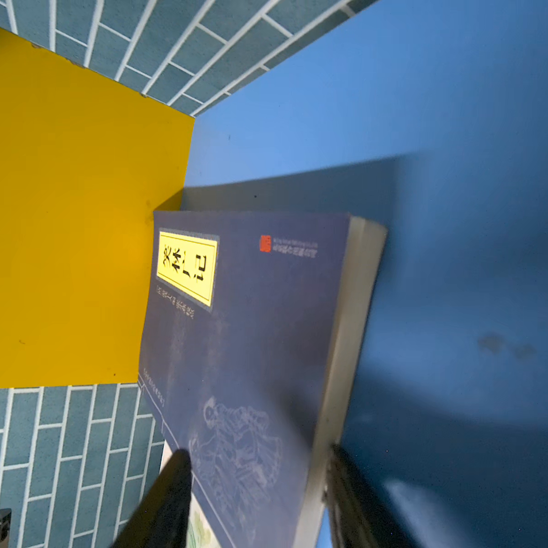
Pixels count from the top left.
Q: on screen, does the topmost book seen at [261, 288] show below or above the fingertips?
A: Above.
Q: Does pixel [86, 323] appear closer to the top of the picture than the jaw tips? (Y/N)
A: Y.
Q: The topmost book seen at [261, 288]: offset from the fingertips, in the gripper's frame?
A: Right by 0.4 centimeters, up by 3.5 centimeters, forward by 3.9 centimeters.
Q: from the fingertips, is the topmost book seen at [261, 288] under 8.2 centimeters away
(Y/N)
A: Y.
